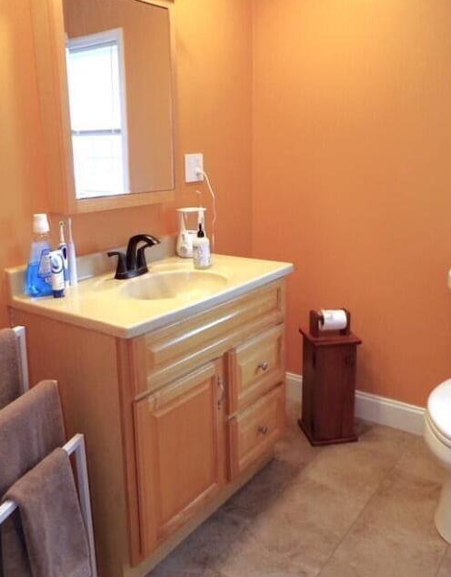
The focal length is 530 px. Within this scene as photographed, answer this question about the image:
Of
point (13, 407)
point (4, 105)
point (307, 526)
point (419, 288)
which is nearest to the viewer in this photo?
point (13, 407)

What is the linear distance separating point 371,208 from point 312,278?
45cm

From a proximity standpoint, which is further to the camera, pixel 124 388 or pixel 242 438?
pixel 242 438

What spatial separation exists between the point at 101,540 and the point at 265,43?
86.4 inches

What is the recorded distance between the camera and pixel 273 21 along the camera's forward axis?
8.04ft

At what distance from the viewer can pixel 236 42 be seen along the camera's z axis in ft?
8.00

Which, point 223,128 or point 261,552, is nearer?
point 261,552

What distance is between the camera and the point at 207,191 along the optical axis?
2.41 m

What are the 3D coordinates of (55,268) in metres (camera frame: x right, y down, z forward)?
(-0.53, -0.06, 1.64)

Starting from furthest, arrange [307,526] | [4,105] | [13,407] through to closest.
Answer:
[307,526] → [4,105] → [13,407]

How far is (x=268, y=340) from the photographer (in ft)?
6.56

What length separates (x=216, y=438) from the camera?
5.95 feet

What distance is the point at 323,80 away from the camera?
7.79 feet

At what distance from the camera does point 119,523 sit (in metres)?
1.57

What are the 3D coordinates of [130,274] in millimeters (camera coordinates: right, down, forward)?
(-342, -51, 1902)

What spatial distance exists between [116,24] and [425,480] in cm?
207

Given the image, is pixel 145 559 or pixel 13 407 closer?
pixel 13 407

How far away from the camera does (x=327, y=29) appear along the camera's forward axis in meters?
2.31

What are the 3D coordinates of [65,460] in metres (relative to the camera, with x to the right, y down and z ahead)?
(-0.40, 0.43, 1.34)

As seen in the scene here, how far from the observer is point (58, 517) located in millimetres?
1319

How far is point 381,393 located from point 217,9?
6.26 feet

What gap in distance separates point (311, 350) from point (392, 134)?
3.27ft

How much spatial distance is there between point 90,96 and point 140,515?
132 centimetres
